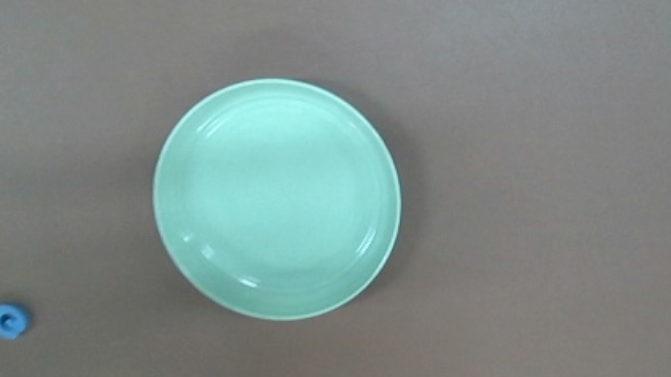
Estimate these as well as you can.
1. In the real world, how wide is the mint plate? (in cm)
20.0 centimetres
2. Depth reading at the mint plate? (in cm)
52.1 centimetres
